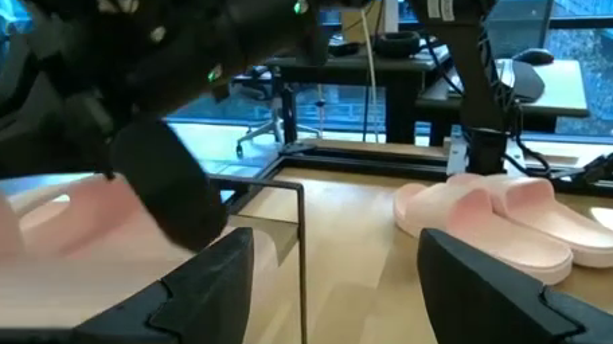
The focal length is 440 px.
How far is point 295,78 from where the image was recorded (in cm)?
116.8

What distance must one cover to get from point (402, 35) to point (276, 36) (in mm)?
917

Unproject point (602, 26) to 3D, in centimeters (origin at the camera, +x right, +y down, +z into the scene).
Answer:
(193.8, -95.5, 285.1)

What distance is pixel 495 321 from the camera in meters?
0.07

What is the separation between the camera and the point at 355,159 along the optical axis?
82.6 cm

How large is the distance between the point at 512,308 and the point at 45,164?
21.8 cm

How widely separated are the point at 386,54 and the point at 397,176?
16.22 inches

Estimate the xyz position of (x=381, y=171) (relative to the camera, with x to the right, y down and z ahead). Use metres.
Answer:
(0.134, -0.001, 0.787)

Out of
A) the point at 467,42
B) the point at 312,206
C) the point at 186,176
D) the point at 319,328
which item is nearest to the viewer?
the point at 186,176

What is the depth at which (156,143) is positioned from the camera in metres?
0.18

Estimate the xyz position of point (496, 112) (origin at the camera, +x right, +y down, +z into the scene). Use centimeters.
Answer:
(28.7, -9.0, 66.0)

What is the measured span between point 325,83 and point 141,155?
0.99 metres

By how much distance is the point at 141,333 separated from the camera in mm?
57

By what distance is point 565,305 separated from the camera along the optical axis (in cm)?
6.8

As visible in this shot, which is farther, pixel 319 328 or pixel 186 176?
pixel 319 328

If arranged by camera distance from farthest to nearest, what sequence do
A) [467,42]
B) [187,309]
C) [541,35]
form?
1. [541,35]
2. [467,42]
3. [187,309]

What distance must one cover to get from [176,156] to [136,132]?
21mm

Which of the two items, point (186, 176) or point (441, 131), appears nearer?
point (186, 176)

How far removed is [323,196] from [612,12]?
3043mm

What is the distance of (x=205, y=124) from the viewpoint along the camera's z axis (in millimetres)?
3636

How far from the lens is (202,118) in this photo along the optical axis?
11.959 ft

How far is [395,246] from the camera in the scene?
1.894ft

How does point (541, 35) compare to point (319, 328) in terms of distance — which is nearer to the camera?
point (319, 328)
